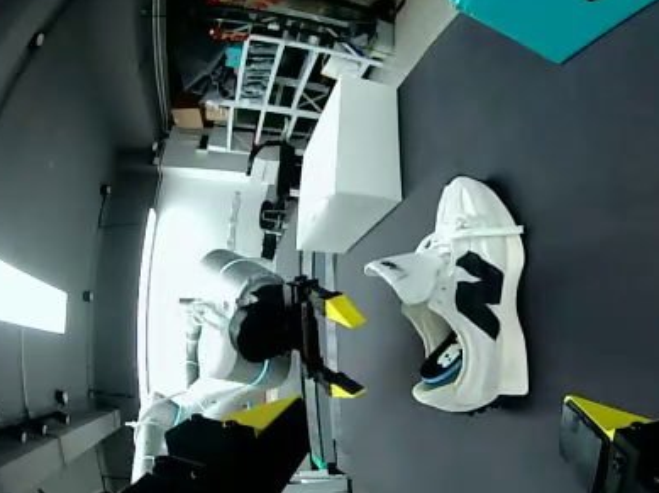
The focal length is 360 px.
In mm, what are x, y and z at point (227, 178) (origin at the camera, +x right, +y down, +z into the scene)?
(-1539, -986, 5068)

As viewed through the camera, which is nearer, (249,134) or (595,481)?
(595,481)

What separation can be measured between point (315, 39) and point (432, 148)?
3.22 m

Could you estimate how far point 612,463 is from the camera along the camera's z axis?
5.0 centimetres

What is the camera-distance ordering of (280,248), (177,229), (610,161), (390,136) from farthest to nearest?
(177,229) → (280,248) → (390,136) → (610,161)

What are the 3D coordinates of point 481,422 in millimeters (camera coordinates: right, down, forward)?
(191, 237, 399)

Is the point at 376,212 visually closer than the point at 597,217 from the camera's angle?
No

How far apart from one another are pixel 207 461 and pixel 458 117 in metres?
0.57

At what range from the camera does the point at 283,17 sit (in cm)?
289.9

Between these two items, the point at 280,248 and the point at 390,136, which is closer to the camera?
the point at 390,136

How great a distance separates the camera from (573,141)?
0.979 feet

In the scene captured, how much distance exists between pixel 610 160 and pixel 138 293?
5.23 m

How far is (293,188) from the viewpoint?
12.839ft

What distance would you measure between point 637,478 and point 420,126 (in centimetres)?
68.3

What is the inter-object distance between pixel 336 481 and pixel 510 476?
6.745 feet

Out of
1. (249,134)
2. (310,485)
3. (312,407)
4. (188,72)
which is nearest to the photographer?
(312,407)

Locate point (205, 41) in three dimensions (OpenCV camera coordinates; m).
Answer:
(-1.407, -2.034, 3.054)

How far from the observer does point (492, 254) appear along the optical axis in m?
0.36

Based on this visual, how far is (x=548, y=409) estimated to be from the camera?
29.5 centimetres

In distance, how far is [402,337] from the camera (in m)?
0.65

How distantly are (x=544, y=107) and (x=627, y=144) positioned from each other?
0.13 metres

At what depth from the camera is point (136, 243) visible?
15.139ft

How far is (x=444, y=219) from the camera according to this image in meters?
0.42
